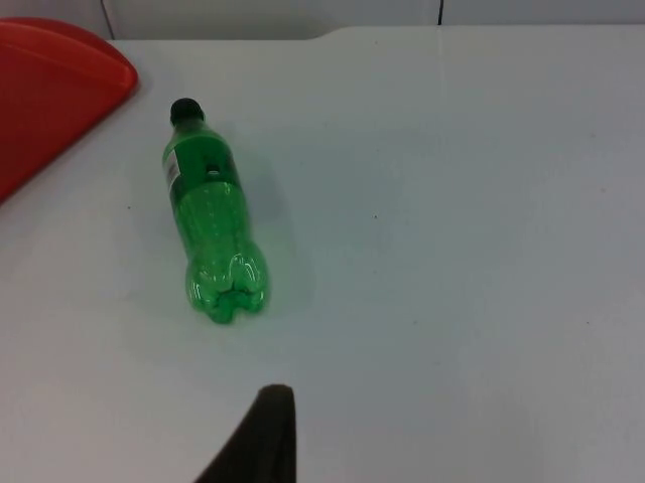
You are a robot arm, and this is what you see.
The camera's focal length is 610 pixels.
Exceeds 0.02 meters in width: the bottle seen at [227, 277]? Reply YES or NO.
YES.
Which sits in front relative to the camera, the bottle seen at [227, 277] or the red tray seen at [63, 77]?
Should be the bottle.
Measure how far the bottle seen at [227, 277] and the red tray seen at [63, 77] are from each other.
Somewhere around 0.385 meters.
